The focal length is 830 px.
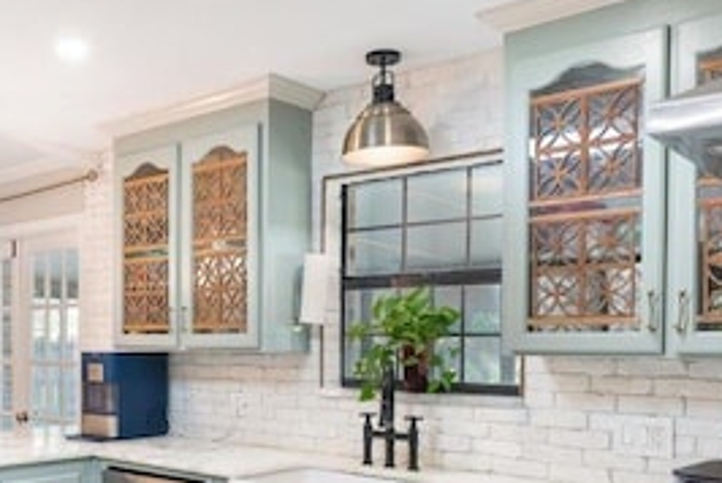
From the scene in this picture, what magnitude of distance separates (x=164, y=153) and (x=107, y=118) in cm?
39

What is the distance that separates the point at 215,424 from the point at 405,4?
2.14 meters

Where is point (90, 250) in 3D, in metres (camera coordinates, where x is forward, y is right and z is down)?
(4.66, -1.56, 0.05)

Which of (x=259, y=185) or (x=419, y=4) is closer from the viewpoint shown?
(x=419, y=4)

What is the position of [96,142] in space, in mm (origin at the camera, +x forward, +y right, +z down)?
(4479, -1449, -534)

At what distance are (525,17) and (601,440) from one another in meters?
1.43

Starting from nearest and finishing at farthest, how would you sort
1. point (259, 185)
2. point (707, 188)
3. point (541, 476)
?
point (707, 188) → point (541, 476) → point (259, 185)

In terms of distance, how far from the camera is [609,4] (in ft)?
9.16

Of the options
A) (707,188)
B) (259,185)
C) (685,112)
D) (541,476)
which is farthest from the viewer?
(259,185)

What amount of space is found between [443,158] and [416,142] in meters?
0.35

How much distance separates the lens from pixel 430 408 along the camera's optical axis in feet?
11.0

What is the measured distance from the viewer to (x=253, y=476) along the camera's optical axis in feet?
10.0

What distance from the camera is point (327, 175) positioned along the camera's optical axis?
3777mm

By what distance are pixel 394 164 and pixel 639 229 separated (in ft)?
3.46

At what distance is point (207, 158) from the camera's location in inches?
148

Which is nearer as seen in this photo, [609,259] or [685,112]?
[685,112]

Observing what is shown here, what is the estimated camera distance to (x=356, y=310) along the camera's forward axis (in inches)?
145

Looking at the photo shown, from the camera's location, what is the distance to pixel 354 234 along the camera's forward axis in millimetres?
3738

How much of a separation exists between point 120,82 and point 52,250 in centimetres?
201

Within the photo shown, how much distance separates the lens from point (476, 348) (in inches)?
132

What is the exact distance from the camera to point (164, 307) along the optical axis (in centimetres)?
382

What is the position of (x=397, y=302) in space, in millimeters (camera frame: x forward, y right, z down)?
(3232, 125, 242)

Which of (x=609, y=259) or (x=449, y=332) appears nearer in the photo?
(x=609, y=259)
